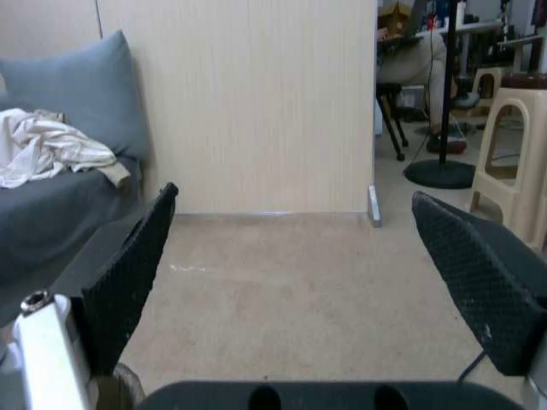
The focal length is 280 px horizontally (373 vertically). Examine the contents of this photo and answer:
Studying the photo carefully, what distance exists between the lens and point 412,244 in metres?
1.061

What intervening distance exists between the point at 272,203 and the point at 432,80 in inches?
51.90

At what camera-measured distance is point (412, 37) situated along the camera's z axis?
1.725 metres

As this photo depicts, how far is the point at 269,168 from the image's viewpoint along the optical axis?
4.341 feet

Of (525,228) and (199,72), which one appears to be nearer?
(525,228)

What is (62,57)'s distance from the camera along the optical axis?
1.218m

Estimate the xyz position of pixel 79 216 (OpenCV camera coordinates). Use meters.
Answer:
(-0.733, 0.035, 1.031)

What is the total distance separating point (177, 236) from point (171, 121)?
1.390 ft

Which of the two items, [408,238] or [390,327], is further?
[408,238]

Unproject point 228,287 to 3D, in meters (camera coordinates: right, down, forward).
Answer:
(-0.155, 0.212, 0.928)

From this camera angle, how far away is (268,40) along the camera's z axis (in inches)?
46.68

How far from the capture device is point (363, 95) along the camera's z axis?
1.183 metres

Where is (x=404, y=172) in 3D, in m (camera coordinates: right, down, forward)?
(0.806, -0.147, 1.699)

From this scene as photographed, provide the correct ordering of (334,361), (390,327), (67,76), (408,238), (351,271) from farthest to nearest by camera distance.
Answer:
1. (67,76)
2. (408,238)
3. (351,271)
4. (390,327)
5. (334,361)

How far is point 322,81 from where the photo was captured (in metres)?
1.193

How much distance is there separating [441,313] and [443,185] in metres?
0.914

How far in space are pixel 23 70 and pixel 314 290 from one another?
4.792 feet

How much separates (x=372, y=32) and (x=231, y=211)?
881 mm

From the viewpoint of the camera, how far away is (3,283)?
82.4 cm

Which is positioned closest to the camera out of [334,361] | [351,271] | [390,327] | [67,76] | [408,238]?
[334,361]

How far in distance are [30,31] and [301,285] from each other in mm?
1593

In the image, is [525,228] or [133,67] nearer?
[525,228]

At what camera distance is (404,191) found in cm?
149.6
